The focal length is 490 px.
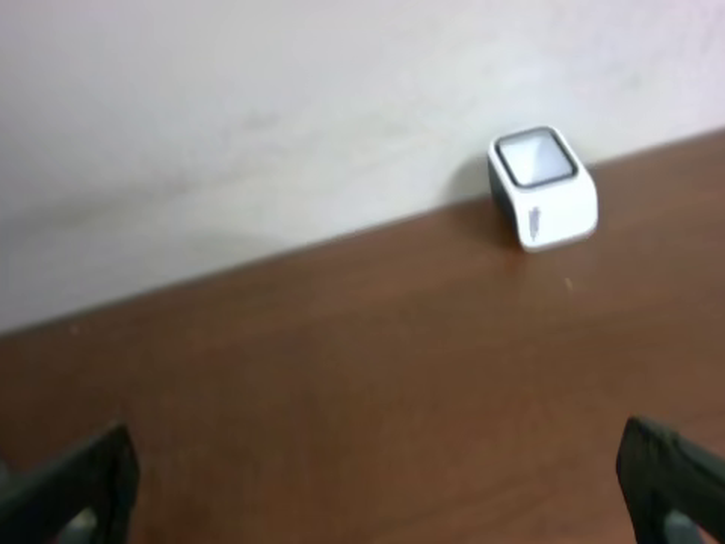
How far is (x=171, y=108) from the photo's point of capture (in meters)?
0.532

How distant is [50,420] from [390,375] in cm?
35.3

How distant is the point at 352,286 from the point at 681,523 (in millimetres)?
491

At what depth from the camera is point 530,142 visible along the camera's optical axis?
551 millimetres

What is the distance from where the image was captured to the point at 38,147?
0.537m

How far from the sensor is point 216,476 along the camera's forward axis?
40.7cm

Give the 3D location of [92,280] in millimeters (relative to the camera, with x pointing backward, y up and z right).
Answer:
(-644, -11, -349)

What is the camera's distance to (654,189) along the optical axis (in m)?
0.566

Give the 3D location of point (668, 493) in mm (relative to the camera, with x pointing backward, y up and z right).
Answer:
(-76, -36, 49)

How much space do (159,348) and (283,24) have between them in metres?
0.371

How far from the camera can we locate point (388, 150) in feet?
1.950

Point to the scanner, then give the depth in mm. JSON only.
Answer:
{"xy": [546, 186], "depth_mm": 511}

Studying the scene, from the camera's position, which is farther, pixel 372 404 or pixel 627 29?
pixel 627 29

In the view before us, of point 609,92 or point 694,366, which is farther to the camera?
point 609,92

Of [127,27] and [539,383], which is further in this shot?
[127,27]

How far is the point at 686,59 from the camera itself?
0.576 m

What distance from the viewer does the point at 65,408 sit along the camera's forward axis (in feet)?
1.689

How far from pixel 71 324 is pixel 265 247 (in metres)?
0.264
